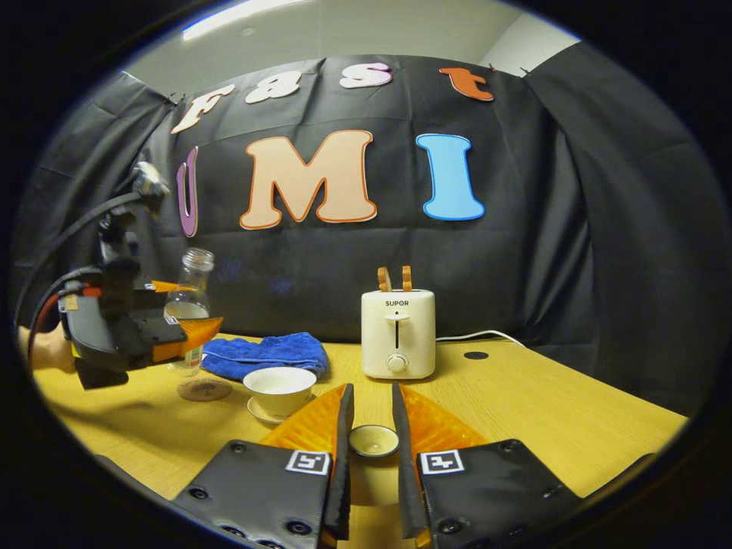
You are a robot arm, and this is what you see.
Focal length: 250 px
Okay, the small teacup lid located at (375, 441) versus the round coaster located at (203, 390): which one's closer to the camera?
the small teacup lid
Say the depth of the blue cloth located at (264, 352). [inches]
about 16.8 inches
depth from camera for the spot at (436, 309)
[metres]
about 0.602 metres
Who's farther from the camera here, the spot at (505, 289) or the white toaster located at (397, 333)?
the spot at (505, 289)
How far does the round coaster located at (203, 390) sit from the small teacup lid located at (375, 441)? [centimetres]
about 35.3 centimetres
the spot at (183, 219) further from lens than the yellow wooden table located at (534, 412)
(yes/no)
yes
